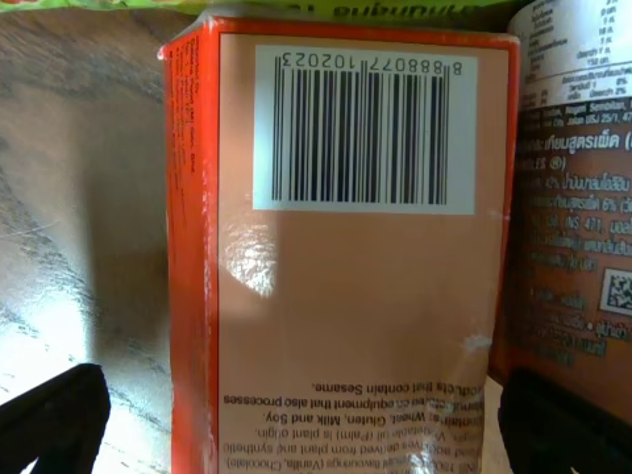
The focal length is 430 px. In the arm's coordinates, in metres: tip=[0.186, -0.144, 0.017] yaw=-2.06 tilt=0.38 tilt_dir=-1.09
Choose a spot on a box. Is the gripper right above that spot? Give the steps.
Box: at (340, 129)
Spot straight below the gripper: (296, 388)
Error right in the picture ≈ 0.004 m
Error up in the picture ≈ 0.055 m
Picture right, in the arm's axes = (cos(yaw), sin(yaw)) = (cos(-2.06), sin(-2.06)) = (-0.470, -0.883)
Picture up, in the arm's axes = (-sin(yaw), cos(yaw)) = (0.883, -0.470)
Move = error right × picture right + error up × picture up = 0.004 × (-0.470, -0.883) + 0.055 × (0.883, -0.470) = (0.047, -0.029) m
Target = tip + move = (0.186, -0.144) + (0.047, -0.029) = (0.233, -0.173) m
Length of the move = √(0.047² + (-0.029)²) = 0.055 m
Lined up (within 0.02 m)? 0.055 ≥ 0.02, so no
